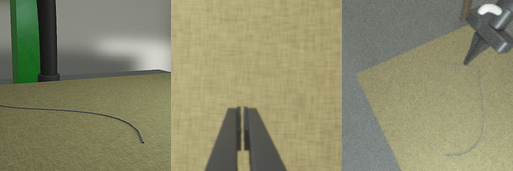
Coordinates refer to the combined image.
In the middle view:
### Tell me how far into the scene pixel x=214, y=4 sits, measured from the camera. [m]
Roughly 0.426 metres.

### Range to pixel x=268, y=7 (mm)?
Roughly 428 millimetres.

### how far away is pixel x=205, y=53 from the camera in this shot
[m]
Roughly 0.423 metres.

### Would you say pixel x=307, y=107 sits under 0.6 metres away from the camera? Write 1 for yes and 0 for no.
1

